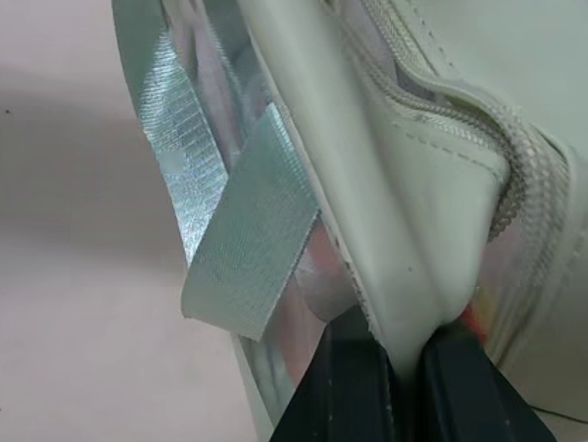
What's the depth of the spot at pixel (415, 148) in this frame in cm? 8.8 cm
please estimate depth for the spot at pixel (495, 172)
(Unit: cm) 8.3 cm
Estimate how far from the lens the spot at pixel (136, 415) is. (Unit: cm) 20.5 cm
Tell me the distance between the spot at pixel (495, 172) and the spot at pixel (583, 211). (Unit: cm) 1.5 cm
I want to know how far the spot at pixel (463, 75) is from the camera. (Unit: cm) 9.5 cm
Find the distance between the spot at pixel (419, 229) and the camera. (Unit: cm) 8.0 cm
